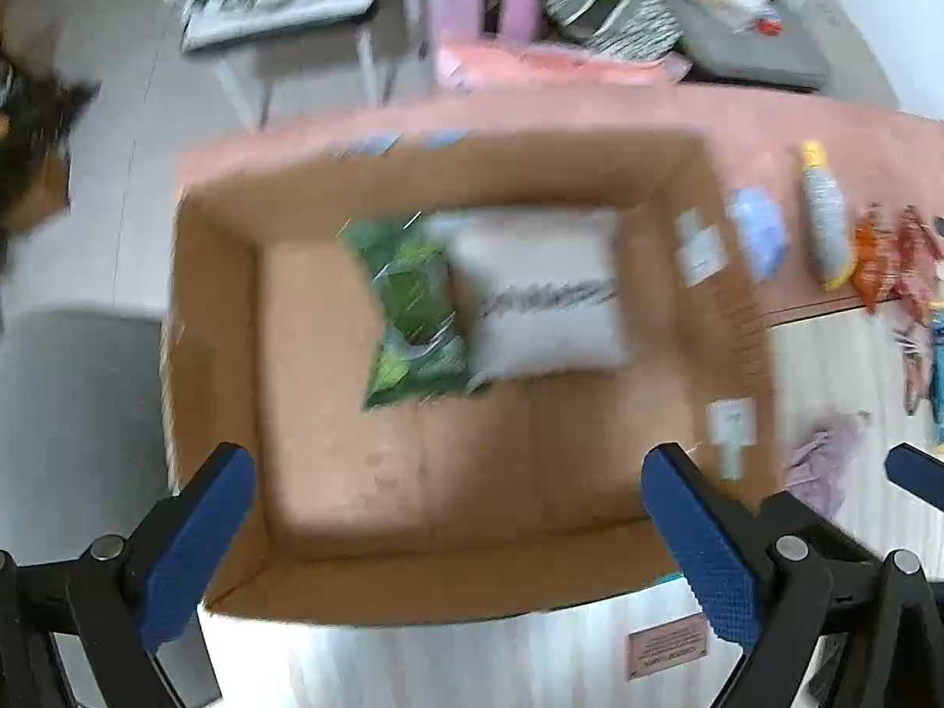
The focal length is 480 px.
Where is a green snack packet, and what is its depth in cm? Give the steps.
Position in the image: (415, 315)
Endpoints: (398, 221), (420, 397)
Apparent size = √((420 − 398)² + (397 − 221)²) = 177 px
Physical size ≈ 11.9 cm
Depth = focal length × physical size / apparent size = 480 × 11.9 / 177 = 32.3 cm
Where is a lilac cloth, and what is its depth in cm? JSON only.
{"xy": [823, 463], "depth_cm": 28.5}
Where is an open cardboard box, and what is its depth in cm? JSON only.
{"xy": [209, 338], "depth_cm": 27.9}
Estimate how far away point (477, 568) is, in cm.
26.3
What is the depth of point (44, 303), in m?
1.14
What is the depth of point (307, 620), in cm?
19.9
